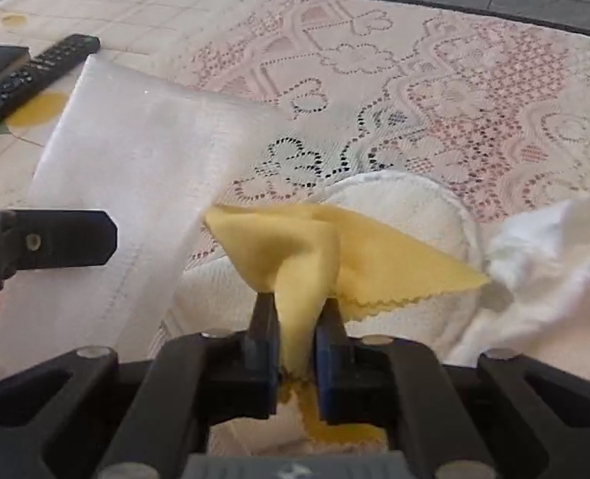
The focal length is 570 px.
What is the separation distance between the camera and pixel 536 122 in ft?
1.138

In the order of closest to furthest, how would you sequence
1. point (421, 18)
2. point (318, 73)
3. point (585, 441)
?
point (585, 441), point (318, 73), point (421, 18)

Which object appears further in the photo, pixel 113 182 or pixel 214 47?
pixel 214 47

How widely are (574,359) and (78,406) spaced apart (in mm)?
165

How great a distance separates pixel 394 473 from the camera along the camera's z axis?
2.37 inches

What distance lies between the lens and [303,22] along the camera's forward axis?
47.5 cm

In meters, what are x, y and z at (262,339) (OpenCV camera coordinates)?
(-0.006, 0.017, 0.099)

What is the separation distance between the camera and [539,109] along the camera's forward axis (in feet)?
1.174

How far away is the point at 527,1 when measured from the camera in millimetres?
1383

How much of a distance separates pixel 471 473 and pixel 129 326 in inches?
5.35

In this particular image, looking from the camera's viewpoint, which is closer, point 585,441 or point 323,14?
point 585,441

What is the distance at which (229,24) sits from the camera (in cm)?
48.7

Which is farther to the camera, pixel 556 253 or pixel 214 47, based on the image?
pixel 214 47

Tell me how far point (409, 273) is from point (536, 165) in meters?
0.228

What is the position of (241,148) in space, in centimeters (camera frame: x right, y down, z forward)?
(-1.7, -2.9, 18.4)

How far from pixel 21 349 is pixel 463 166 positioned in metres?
0.255

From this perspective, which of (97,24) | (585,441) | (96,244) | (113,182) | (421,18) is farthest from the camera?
(97,24)

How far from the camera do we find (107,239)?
0.167 meters

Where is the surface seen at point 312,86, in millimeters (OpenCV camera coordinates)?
(12, -106, 394)

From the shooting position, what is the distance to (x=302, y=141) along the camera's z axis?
0.356m

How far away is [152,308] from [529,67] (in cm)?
34.6

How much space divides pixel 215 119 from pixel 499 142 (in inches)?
8.45

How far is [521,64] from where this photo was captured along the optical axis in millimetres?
400
